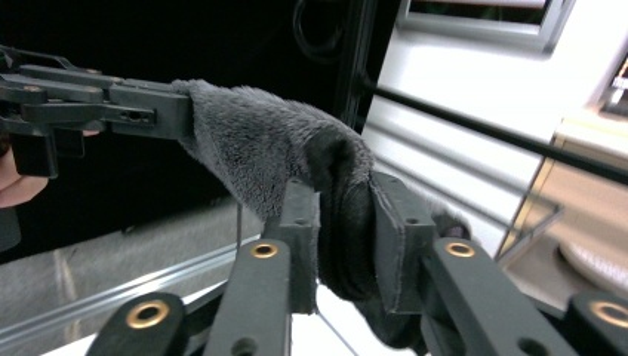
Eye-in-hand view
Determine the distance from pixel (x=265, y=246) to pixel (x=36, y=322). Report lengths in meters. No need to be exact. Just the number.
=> 1.5
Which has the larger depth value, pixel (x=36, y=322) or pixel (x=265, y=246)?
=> pixel (x=36, y=322)
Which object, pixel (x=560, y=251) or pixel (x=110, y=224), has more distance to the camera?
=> pixel (x=560, y=251)
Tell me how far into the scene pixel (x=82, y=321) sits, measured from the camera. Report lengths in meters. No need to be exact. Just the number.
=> 1.2
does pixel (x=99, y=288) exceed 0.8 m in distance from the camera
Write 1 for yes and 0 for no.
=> 1
